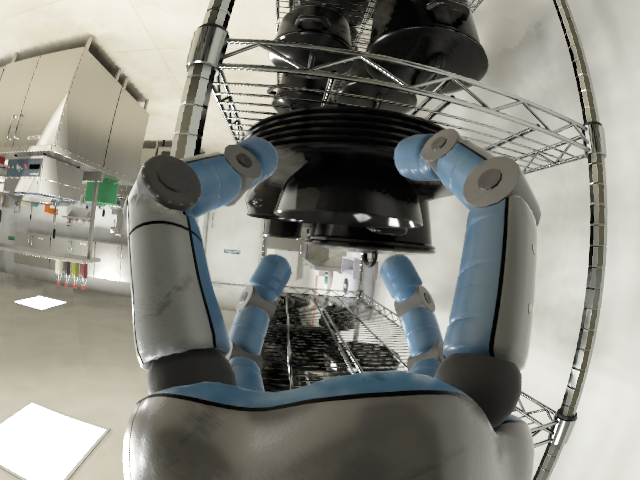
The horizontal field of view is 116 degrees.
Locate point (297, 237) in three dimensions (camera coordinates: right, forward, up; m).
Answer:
(-0.075, 1.049, 0.008)

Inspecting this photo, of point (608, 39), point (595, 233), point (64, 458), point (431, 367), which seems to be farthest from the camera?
point (64, 458)

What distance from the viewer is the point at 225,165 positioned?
0.261 ft

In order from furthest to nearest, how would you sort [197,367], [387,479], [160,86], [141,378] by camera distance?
[160,86], [141,378], [197,367], [387,479]

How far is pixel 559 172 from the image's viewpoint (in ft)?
1.560

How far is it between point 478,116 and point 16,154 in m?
2.605

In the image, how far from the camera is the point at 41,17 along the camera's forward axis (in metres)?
1.123

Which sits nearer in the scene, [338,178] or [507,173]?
[507,173]

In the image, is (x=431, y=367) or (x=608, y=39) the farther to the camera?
(x=608, y=39)

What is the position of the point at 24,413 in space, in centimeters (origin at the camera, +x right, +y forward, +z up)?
(-175.4, 108.0, -103.0)

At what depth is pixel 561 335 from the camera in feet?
1.434

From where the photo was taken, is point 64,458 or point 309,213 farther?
point 64,458

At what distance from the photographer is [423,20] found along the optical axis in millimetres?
429

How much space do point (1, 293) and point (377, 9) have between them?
5.617m

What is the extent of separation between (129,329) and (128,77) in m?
2.674

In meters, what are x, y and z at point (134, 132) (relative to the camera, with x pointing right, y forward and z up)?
(-1.752, 2.517, 1.015)

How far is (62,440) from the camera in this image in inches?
40.81

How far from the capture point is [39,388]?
1397mm

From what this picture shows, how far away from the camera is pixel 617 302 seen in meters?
0.327

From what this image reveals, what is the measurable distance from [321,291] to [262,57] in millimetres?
2420

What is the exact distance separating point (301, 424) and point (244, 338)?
9.5cm

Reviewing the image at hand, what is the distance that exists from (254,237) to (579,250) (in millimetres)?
4770

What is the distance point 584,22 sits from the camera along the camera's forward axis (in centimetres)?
34.5
